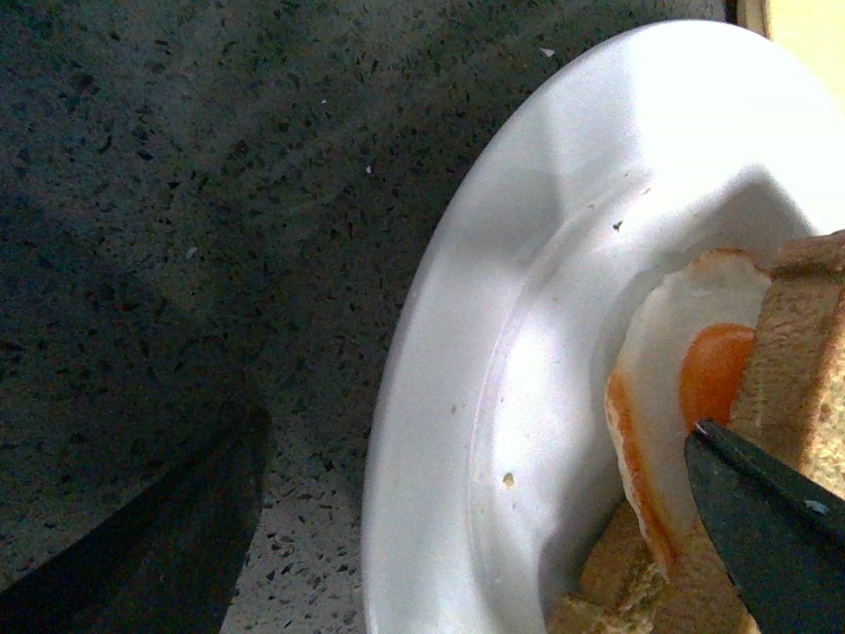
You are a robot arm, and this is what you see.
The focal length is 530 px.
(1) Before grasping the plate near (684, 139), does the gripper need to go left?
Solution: nope
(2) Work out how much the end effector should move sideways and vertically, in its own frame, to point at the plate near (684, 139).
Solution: 5.6 centimetres to the right, then 4.4 centimetres up
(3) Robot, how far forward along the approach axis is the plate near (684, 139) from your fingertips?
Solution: 5.7 centimetres
